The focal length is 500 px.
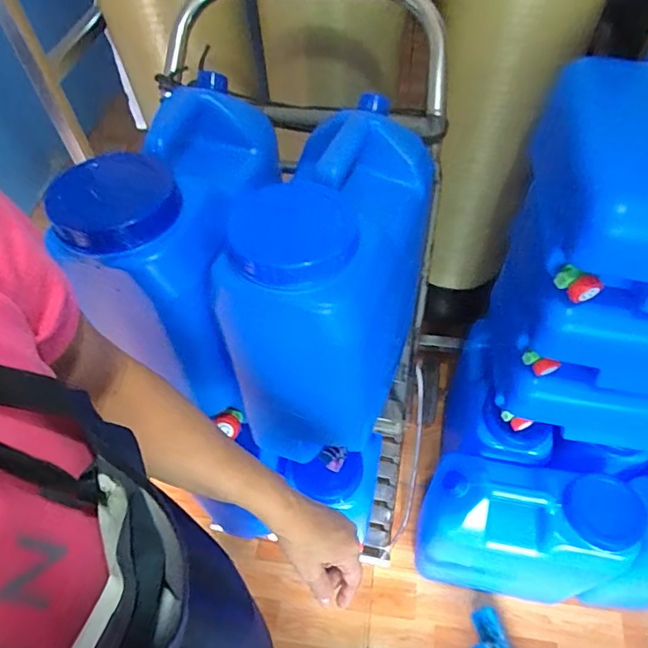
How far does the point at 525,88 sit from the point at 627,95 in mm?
162

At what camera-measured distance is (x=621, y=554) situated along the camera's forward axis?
2.667 feet

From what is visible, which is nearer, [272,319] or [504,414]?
[272,319]

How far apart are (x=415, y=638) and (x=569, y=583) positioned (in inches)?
14.68

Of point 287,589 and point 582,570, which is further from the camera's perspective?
point 287,589

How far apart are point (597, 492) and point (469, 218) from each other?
56.6cm

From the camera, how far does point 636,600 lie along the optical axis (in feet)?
3.48

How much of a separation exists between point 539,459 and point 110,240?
2.787 ft

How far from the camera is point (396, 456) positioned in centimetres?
133.0

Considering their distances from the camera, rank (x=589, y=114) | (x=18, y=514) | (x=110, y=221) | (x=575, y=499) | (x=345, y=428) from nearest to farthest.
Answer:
1. (x=18, y=514)
2. (x=110, y=221)
3. (x=345, y=428)
4. (x=589, y=114)
5. (x=575, y=499)

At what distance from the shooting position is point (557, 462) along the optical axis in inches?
37.29

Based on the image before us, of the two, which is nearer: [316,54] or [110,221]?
[110,221]

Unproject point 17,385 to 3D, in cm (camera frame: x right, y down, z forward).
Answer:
(-13.2, 2.7, 21.5)

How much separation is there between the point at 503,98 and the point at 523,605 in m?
1.09

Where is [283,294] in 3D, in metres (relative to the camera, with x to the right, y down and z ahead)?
(-0.035, -0.026, 0.439)

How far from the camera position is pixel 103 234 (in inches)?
17.92

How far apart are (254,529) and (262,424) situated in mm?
558

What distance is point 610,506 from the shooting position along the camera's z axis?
33.90 inches

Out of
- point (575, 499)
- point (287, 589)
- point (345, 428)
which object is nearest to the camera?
point (345, 428)

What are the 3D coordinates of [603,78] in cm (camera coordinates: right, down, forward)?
(39.1, -34.3, 69.7)

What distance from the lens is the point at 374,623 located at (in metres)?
1.15

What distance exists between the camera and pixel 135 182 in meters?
0.48

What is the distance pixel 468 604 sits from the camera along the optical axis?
1157 mm
